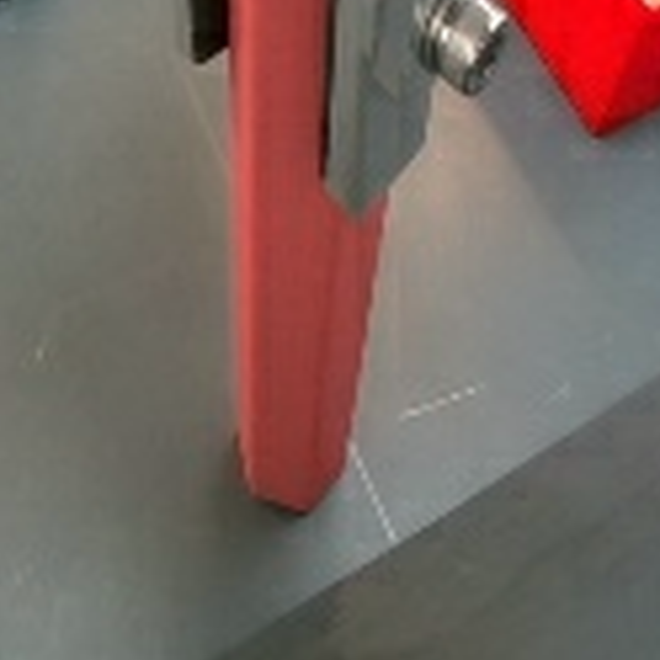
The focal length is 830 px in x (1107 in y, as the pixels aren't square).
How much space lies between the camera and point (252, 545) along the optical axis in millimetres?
240

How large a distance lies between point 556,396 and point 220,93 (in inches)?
5.52

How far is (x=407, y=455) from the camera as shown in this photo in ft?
0.84

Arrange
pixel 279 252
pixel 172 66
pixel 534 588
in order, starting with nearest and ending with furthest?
pixel 279 252 < pixel 534 588 < pixel 172 66

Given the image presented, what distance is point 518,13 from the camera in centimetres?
32.7

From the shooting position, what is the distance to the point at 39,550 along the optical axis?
23.2 centimetres

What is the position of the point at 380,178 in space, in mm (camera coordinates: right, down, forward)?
(9, -20, 144)

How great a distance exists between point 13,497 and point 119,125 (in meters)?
0.11

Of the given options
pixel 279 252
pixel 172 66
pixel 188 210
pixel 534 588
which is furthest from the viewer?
pixel 172 66

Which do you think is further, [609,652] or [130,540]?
[130,540]

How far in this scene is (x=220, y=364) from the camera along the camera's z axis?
26.0 centimetres

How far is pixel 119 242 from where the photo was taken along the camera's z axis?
0.27 m

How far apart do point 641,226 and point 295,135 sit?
0.19 m

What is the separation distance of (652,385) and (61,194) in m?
0.20

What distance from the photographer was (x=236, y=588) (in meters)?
0.23

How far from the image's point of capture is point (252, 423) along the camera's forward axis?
0.712ft

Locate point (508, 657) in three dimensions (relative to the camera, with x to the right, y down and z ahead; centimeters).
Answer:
(3.8, 5.3, 18.7)

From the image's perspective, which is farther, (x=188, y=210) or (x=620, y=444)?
(x=188, y=210)

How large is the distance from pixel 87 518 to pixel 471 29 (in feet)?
0.55

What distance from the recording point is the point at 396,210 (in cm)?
28.9

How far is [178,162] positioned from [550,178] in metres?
0.13

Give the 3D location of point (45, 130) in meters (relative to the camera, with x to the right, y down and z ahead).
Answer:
(-0.101, -0.053, 0.285)

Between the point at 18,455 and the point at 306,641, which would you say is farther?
the point at 18,455
